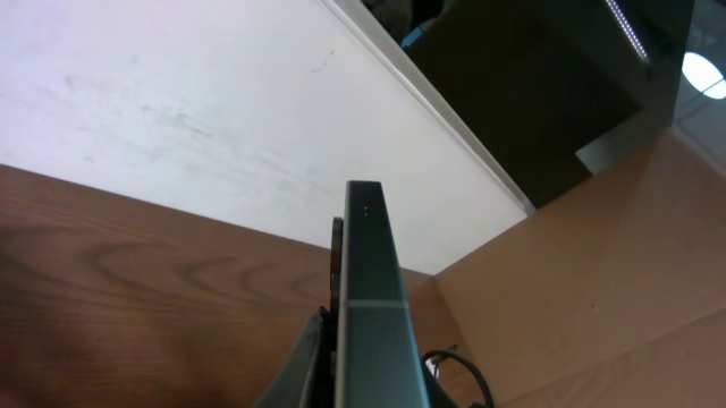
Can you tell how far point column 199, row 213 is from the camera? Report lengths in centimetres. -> 56.9 cm
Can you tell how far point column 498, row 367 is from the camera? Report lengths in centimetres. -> 104.7 cm
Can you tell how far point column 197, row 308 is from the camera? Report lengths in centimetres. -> 47.2 cm
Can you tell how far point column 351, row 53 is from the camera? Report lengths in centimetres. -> 44.3 cm
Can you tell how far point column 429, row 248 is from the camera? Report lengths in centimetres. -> 103.1 cm
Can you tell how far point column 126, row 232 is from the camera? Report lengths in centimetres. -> 45.6 cm
